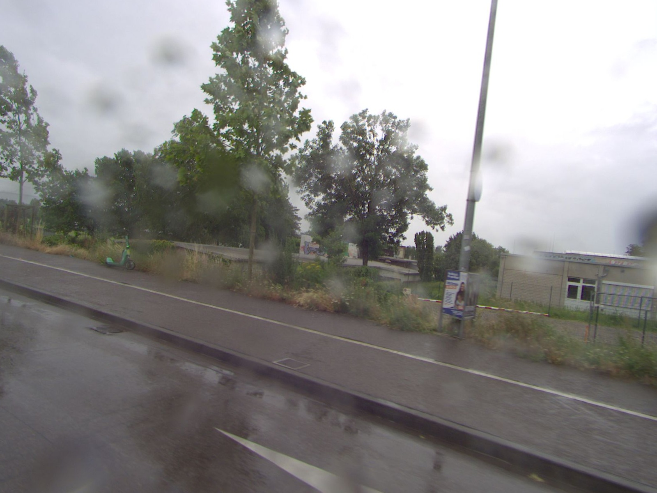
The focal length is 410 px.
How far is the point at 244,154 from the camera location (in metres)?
9.99

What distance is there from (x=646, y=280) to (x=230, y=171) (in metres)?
34.6

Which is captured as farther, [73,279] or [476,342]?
[73,279]

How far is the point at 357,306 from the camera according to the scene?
354 inches

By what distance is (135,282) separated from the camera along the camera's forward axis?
400 inches

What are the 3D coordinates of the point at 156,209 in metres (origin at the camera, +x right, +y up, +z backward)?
(-20.03, 4.11, -46.60)

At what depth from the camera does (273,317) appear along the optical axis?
25.4ft

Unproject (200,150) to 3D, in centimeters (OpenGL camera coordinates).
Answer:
(-336, 240, -1054)

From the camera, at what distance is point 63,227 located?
55.2m

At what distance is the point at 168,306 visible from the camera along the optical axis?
25.4ft

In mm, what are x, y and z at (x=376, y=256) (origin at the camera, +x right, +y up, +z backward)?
(4332, -838, -36589)

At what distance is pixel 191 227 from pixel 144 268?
121ft

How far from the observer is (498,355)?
275 inches

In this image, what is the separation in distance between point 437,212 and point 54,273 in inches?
1183

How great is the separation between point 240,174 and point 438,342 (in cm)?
657

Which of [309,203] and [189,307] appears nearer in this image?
[189,307]

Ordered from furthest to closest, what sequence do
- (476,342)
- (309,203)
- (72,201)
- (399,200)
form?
(72,201), (309,203), (399,200), (476,342)

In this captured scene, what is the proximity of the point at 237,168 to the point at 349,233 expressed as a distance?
93.2 ft

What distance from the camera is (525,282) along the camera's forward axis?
35.4 m

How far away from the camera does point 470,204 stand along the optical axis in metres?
8.02

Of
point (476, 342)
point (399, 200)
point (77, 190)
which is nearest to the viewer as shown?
point (476, 342)

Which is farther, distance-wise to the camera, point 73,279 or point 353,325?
point 73,279

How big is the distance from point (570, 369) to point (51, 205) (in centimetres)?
6397
